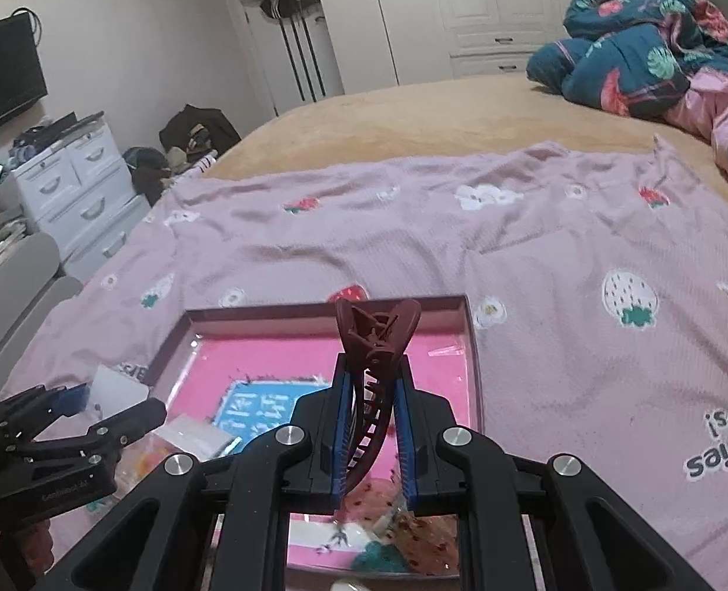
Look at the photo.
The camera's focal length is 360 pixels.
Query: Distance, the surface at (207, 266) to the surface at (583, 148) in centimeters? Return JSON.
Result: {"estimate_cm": 72.0}
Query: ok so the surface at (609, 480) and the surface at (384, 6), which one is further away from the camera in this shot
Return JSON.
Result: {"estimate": "surface at (384, 6)"}
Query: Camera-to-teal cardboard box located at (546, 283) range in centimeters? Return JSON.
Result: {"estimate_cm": null}
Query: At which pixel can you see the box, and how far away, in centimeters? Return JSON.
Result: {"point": [317, 309], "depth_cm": 34.2}
